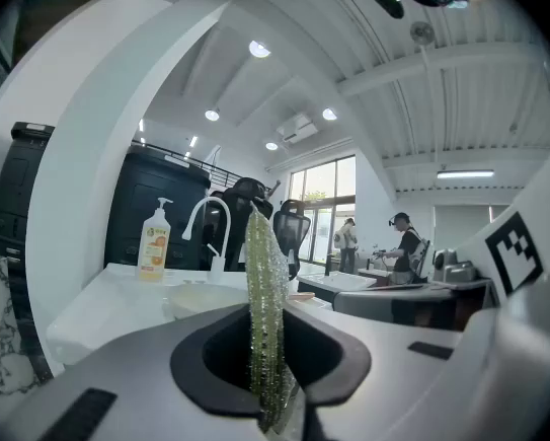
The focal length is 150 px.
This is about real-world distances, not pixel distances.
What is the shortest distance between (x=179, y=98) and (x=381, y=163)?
6113 millimetres

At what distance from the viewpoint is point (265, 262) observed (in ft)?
0.290

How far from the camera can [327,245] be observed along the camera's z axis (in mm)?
5461

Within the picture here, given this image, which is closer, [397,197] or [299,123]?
[397,197]

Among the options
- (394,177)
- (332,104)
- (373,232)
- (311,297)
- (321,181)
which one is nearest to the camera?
(311,297)

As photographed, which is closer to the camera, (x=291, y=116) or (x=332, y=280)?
(x=332, y=280)

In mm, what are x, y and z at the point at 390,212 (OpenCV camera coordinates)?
(3344, -274, 3886)

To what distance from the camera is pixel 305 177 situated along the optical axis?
6.734 meters

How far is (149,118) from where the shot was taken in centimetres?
361.0

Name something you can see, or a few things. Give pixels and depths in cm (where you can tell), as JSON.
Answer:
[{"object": "scrubber", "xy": [266, 310]}, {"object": "pan", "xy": [207, 300], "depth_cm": 50.5}]

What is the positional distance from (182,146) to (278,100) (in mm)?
3661

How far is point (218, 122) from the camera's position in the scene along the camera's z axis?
5.049m

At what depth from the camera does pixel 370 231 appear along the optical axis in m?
4.203

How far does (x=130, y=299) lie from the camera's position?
28.3 centimetres

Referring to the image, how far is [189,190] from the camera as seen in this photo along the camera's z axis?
745 millimetres

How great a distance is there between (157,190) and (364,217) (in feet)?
16.689

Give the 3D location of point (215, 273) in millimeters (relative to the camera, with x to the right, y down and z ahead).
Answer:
(-251, 221, 592)

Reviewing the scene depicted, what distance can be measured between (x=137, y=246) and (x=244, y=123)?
609.9cm
